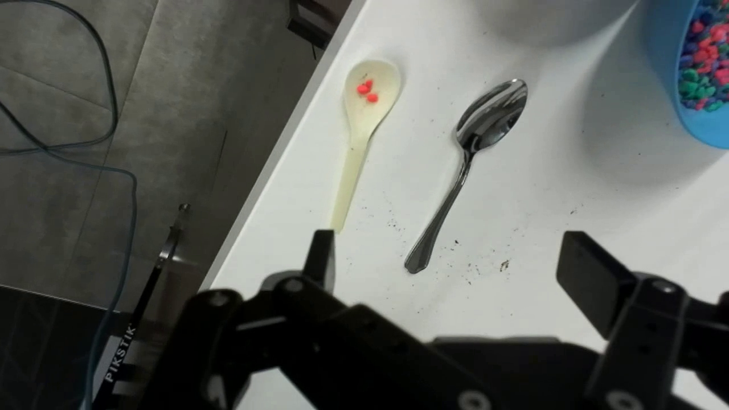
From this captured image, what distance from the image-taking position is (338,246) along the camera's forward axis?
355 mm

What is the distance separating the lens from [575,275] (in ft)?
0.49

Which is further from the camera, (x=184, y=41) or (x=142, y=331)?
(x=184, y=41)

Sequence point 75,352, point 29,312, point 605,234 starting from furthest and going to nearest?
1. point 75,352
2. point 29,312
3. point 605,234

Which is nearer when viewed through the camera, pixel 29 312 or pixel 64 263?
pixel 64 263

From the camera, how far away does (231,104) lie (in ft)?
3.69

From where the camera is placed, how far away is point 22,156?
110.7cm

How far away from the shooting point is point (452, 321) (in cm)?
44.0

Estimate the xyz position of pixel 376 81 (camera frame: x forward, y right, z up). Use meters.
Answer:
(0.280, 0.006, 0.084)

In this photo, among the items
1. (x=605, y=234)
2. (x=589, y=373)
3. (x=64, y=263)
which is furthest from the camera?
(x=64, y=263)

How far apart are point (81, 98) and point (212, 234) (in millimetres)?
480

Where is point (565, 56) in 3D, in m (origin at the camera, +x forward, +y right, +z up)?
(0.294, 0.139, 0.106)

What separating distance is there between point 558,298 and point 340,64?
344mm

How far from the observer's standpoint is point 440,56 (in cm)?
27.9

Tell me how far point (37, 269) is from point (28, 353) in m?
0.43

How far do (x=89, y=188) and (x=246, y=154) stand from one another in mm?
452

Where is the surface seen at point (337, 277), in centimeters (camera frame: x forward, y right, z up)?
(37.5, -2.7, -6.3)

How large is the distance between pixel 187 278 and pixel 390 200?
879mm

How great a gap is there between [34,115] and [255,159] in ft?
1.80

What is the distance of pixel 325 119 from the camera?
0.952 ft

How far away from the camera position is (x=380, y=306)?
16.04 inches

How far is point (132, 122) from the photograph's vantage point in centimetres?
110.8

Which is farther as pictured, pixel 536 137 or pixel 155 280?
pixel 155 280
